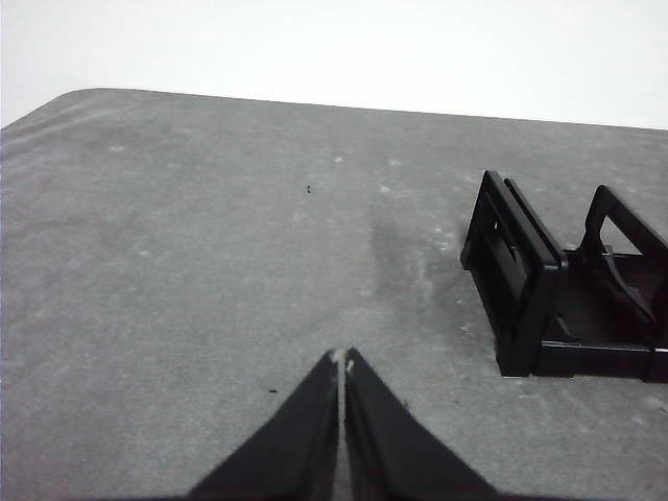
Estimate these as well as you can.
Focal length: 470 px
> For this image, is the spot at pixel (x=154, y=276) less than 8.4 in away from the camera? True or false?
false
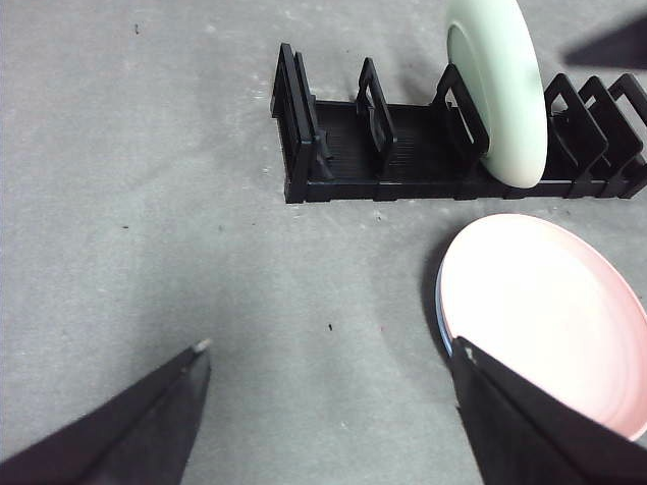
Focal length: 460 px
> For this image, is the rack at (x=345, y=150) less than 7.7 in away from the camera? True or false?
false
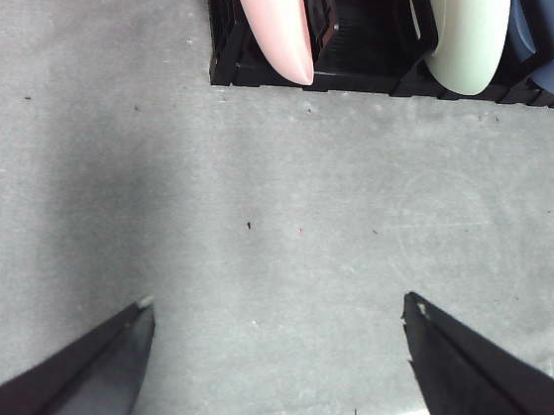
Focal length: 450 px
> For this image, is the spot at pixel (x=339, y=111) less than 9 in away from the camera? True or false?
false
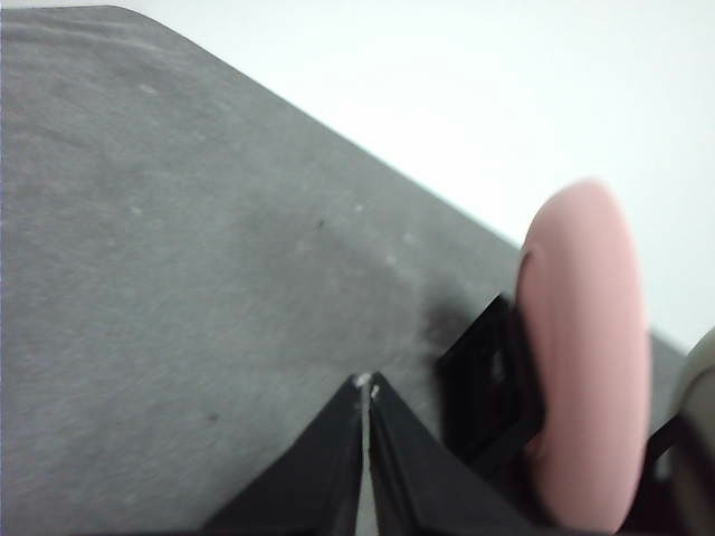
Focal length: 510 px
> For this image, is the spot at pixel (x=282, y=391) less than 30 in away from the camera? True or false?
true
